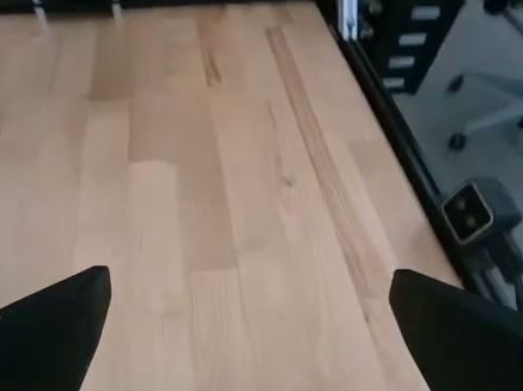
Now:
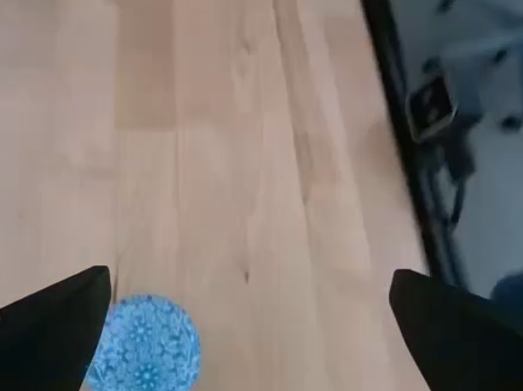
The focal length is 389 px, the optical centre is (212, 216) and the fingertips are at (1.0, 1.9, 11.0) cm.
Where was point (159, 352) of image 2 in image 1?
out of view
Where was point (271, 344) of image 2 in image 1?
out of view
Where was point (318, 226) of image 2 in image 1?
[386, 343]
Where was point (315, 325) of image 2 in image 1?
out of view
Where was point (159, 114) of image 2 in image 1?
[219, 253]
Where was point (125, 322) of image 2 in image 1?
out of view
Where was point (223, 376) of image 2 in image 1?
out of view
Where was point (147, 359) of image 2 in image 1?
out of view
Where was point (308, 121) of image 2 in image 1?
[355, 242]
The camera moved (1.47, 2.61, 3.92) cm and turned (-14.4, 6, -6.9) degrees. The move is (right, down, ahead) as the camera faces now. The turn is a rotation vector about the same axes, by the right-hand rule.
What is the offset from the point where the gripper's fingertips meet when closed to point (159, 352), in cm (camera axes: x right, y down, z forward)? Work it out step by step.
Same point in image 1: out of view, so can't triangulate
Depth ≈ 21.0 cm
Right of the camera = (x - centre x) · depth / focal length = (159 - 212) · 21.0 / 389 = -2.9 cm
Down from the camera = (y - centre y) · depth / focal length = (352 - 216) · 21.0 / 389 = 7.3 cm
Offset = (right, down, depth) - fingertips = (-2.9, 7.3, 21.0) - (1.0, 1.9, 11.0) = (-3.9, 5.4, 10.0) cm
Is that point where the fingertips would close? no
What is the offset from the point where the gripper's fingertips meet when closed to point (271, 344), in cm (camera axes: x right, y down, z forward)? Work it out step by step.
Same point in image 1: out of view, so can't triangulate
Depth ≈ 26.3 cm
Right of the camera = (x - centre x) · depth / focal length = (271 - 212) · 26.3 / 389 = 4.0 cm
Down from the camera = (y - centre y) · depth / focal length = (344 - 216) · 26.3 / 389 = 8.7 cm
Offset = (right, down, depth) - fingertips = (4.0, 8.7, 26.3) - (1.0, 1.9, 11.0) = (3.0, 6.8, 15.3) cm
Is that point where the fingertips would close? no
